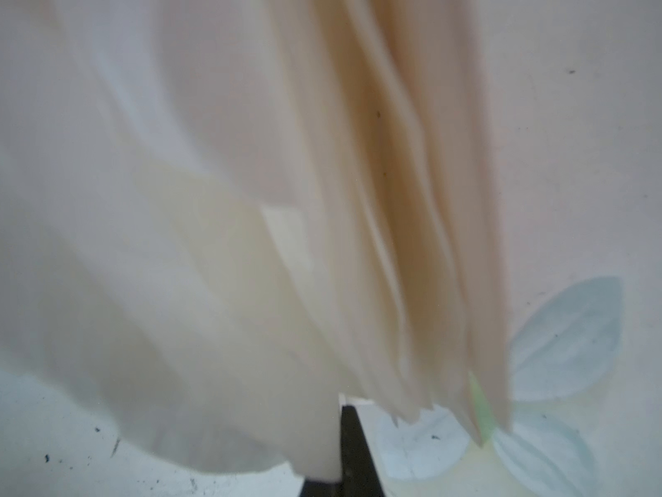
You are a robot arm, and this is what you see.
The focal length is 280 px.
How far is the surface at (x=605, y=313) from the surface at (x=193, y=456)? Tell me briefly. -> Best guess: 201 mm.
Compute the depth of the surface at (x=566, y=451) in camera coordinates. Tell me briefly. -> About 105 mm from the camera.
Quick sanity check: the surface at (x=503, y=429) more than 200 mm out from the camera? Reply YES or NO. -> NO
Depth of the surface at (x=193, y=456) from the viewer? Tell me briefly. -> It's roughly 142 mm from the lens.
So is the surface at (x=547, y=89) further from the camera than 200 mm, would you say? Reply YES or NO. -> NO
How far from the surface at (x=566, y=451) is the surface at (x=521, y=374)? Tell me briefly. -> Looks like 32 mm.
